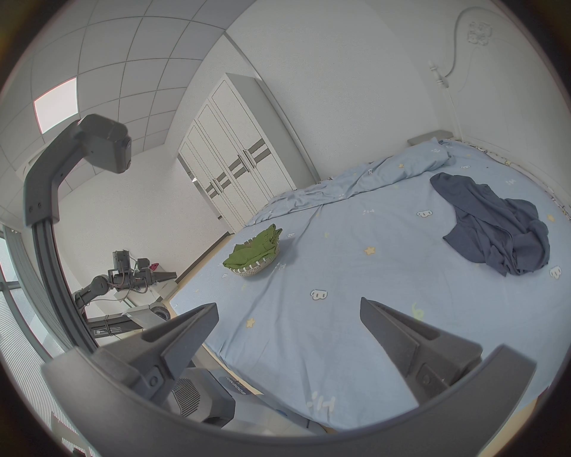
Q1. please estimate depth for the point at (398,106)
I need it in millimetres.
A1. 1050 millimetres, roughly.

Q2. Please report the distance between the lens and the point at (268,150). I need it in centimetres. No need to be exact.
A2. Maybe 150 centimetres.

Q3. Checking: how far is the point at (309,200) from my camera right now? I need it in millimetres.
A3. It's about 1039 millimetres away.

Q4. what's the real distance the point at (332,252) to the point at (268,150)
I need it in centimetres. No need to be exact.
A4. Somewhere around 137 centimetres.

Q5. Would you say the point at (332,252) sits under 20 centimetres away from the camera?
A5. no

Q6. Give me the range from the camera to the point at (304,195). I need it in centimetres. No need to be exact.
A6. 110 centimetres from the camera.

